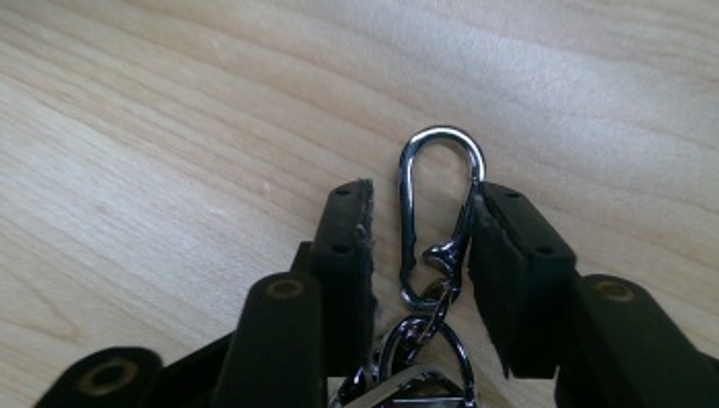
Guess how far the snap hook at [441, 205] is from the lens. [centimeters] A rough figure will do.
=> 11 centimeters
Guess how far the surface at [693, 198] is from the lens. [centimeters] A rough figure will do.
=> 11 centimeters
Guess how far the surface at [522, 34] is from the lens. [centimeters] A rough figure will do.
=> 11 centimeters
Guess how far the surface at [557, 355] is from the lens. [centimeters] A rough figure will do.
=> 7 centimeters
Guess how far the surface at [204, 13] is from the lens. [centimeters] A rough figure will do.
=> 11 centimeters
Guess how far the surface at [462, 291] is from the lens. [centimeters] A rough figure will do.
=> 11 centimeters
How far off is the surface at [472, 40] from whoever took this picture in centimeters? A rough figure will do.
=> 11 centimeters
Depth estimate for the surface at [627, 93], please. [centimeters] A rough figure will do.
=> 11 centimeters
